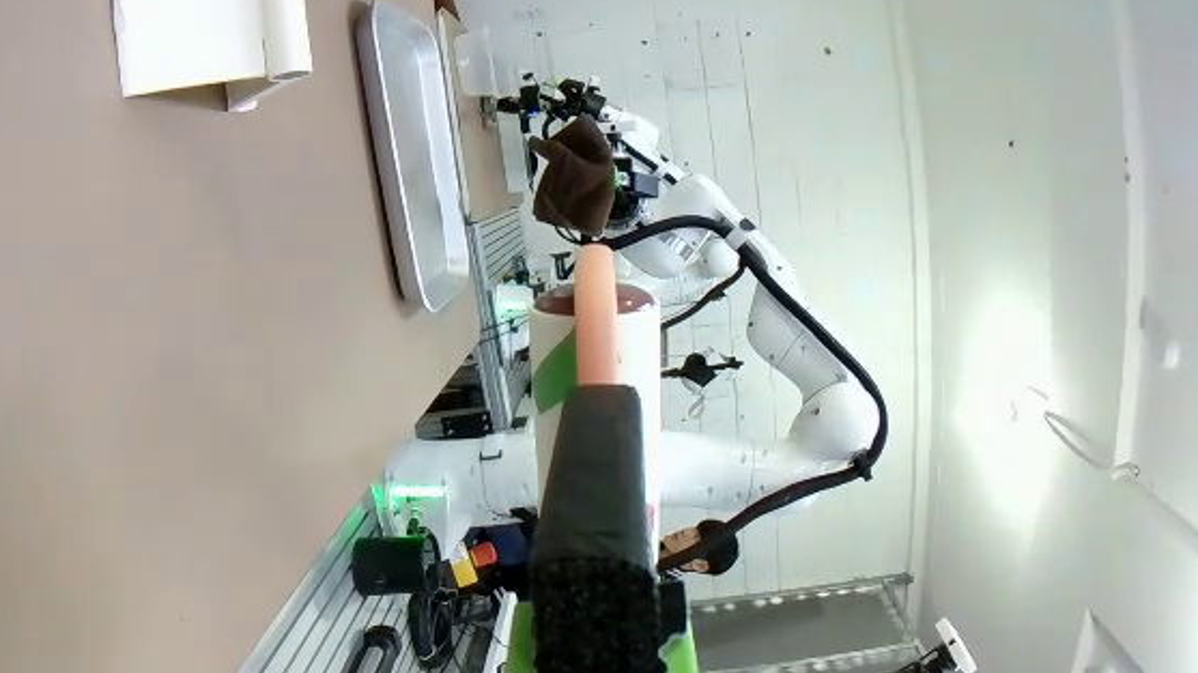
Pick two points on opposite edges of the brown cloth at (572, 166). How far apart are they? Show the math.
Real size ≈ 13.2 cm
Opposite edges: (569, 126), (577, 231)
Apparent size = √((577 − 569)² + (231 − 126)²) = 105 px
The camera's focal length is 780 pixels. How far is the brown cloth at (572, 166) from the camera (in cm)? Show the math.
Distance from the camera = focal length × real size / apparent size = 780 × 13.2 / 105 = 98.1 cm
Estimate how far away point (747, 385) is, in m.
3.918
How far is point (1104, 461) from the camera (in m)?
2.184
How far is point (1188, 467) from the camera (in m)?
1.714
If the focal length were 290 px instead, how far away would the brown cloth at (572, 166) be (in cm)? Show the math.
Distance from the camera = focal length × real size / apparent size = 290 × 13.2 / 105 = 36.5 cm
